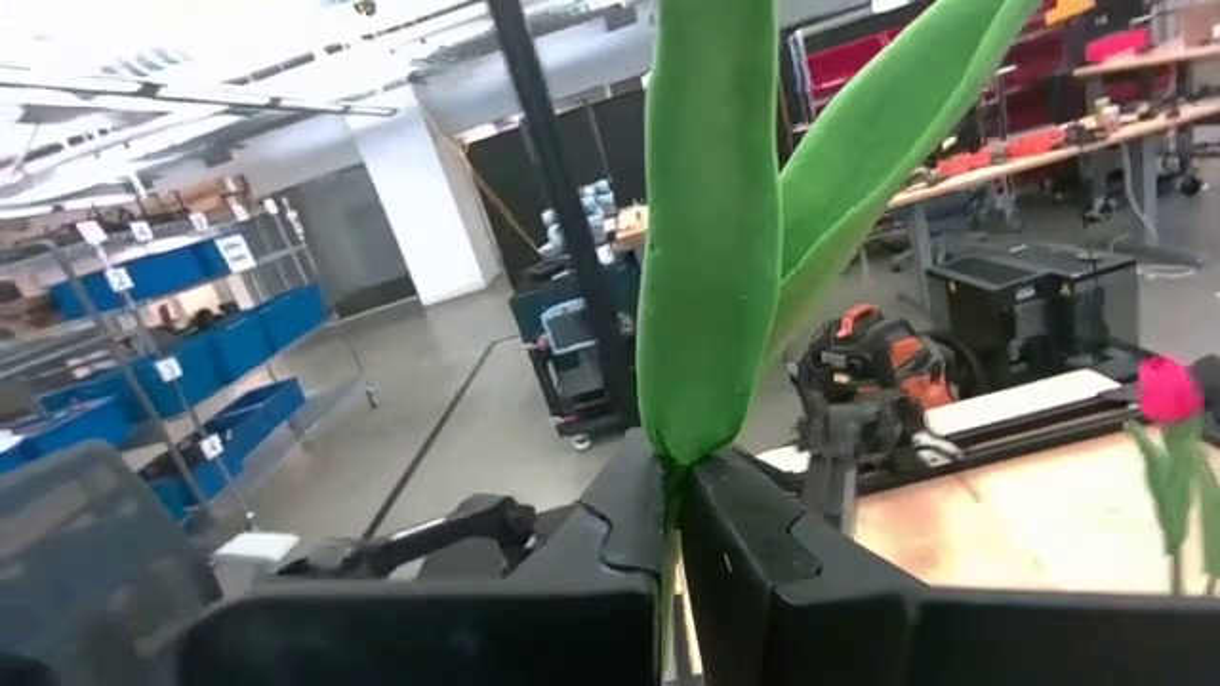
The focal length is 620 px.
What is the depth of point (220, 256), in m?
3.564
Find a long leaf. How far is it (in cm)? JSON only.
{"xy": [904, 101], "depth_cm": 11.1}
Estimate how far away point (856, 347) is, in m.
2.057
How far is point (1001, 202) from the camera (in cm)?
424.8
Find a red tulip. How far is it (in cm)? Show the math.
Pixel: (1171, 393)
Edges: (1171, 361), (1171, 422)
Apparent span = 422 - 361 = 61 px
Actual span ≈ 4.4 cm
Distance from the camera = focal length · actual span / apparent span = 620 · 4.4 / 61 = 44.7 cm
